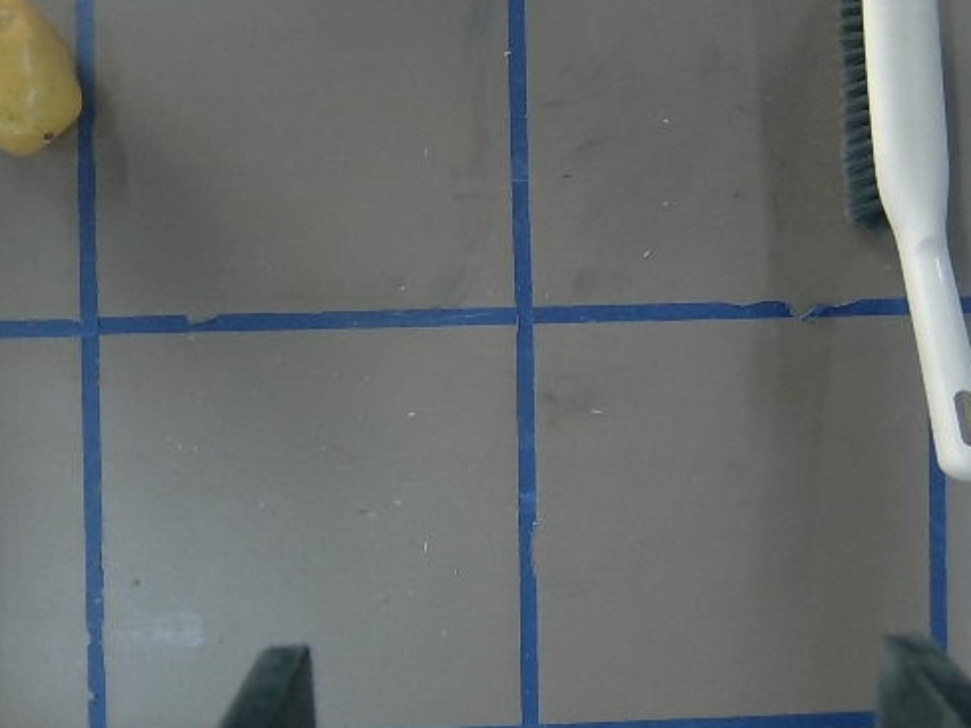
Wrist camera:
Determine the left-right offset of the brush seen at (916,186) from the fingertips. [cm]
Right by 18.7 centimeters.
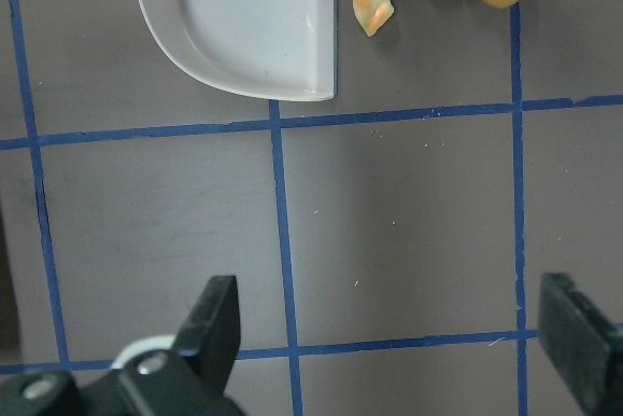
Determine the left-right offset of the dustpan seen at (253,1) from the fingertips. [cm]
Left by 11.4 centimeters.
